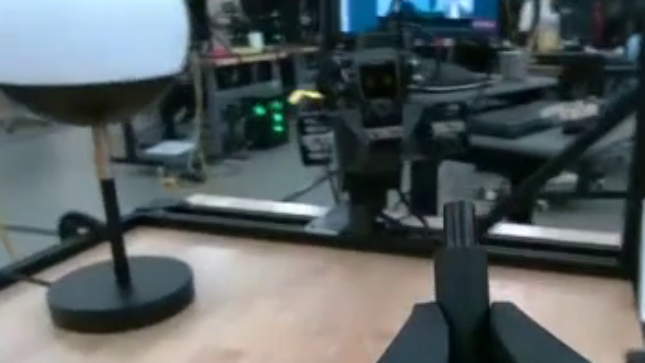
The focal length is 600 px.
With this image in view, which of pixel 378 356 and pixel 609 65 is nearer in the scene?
pixel 378 356

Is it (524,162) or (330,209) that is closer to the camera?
(330,209)

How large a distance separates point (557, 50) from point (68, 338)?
11.365 ft

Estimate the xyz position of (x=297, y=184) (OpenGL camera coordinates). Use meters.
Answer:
(-0.162, -0.025, -4.311)

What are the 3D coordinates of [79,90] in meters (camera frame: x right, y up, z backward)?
(-0.212, 0.079, -0.564)

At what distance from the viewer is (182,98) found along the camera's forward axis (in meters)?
5.16

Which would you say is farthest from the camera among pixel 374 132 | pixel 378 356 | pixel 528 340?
pixel 374 132

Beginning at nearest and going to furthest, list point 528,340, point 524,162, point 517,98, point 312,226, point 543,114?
point 528,340
point 312,226
point 524,162
point 543,114
point 517,98

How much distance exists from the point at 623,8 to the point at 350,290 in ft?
12.22

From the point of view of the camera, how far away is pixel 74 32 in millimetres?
548

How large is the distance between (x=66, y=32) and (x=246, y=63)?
5.08 metres

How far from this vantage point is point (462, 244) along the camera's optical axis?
0.10 meters

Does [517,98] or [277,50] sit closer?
[517,98]

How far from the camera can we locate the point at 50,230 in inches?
142.91

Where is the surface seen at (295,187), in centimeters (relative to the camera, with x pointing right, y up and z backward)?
(-17.3, -5.0, -425.4)

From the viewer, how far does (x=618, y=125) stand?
0.66m

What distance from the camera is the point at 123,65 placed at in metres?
0.57

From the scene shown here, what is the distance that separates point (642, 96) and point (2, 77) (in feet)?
2.11

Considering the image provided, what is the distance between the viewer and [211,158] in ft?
16.91

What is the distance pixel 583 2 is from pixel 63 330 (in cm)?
378.2

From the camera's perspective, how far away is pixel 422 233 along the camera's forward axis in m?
0.82

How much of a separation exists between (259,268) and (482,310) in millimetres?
696

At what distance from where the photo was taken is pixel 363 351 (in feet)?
1.85
